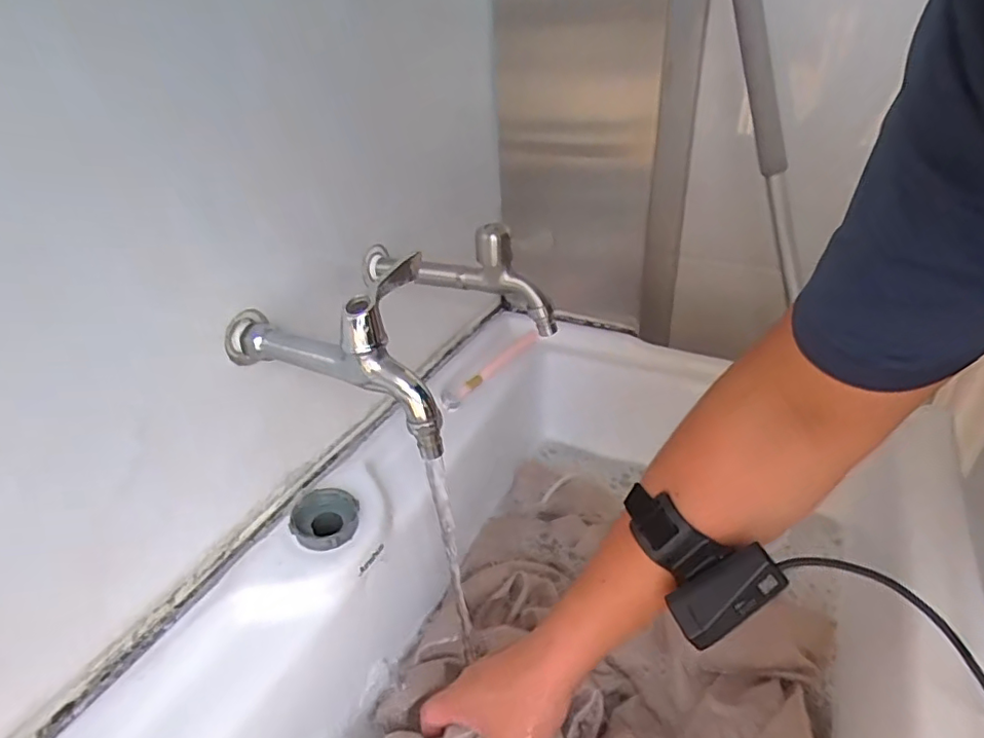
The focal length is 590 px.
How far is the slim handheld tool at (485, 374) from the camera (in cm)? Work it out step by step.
Opposite edges: (442, 405), (539, 336)
Physical size parallel to the image plane: about 14.1 cm
Size in pixels = sqrt((539 - 442)^2 + (405 - 336)^2) = 119 px
Distance = focal length * physical size / size in pixels = 590 * 14.1 / 119 = 69.9 cm
